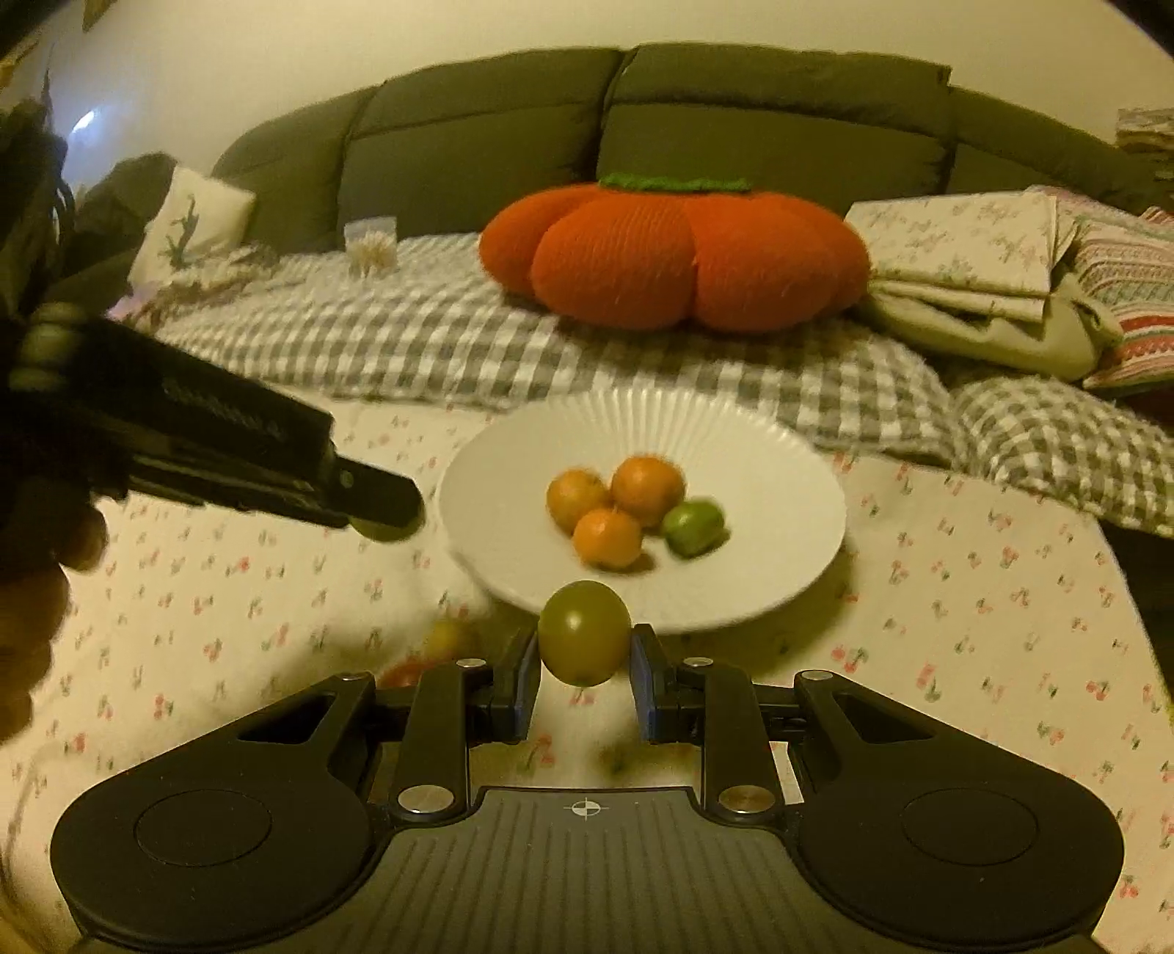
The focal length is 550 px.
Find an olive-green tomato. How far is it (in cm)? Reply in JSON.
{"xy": [585, 624], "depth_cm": 13.4}
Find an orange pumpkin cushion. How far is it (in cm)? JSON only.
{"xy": [756, 263], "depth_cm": 35.5}
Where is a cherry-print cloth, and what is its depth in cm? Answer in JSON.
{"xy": [980, 604], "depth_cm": 24.8}
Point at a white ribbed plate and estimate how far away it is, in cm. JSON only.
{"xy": [780, 498], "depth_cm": 29.3}
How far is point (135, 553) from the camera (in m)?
0.296
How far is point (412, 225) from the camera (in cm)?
92.6
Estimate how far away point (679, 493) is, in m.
0.292
